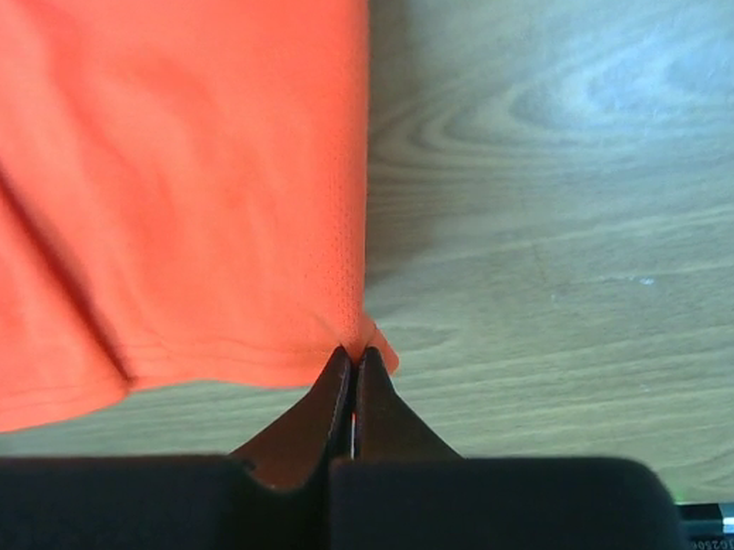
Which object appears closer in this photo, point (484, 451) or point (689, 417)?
point (689, 417)

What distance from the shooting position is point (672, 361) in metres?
0.199

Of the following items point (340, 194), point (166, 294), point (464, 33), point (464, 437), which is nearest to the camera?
point (464, 33)

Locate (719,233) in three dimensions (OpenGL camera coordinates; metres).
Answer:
(0.110, 0.013, -0.170)

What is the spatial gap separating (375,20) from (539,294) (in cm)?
10.4

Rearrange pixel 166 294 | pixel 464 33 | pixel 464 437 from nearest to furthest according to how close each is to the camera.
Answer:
1. pixel 464 33
2. pixel 166 294
3. pixel 464 437

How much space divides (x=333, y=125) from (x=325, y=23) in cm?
2.7

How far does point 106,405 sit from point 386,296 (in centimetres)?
14.0

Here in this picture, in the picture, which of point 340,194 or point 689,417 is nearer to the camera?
point 340,194

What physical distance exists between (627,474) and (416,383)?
0.195 metres

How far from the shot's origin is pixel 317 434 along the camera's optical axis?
88mm

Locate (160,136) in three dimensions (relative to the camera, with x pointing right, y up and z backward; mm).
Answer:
(-66, 44, -180)

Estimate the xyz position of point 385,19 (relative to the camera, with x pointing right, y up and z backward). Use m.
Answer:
(0.005, 0.070, -0.153)

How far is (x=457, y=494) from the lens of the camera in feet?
0.105

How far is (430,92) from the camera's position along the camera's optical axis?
161 mm

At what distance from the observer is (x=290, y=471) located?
7.1 cm

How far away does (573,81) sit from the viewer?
6.04 inches

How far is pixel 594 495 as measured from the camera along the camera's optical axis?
0.031 metres

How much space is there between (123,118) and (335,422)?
0.134 metres

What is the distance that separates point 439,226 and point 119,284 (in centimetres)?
12.3

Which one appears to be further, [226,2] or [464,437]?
[464,437]

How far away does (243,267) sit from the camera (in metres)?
0.199

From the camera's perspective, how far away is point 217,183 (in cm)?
18.5
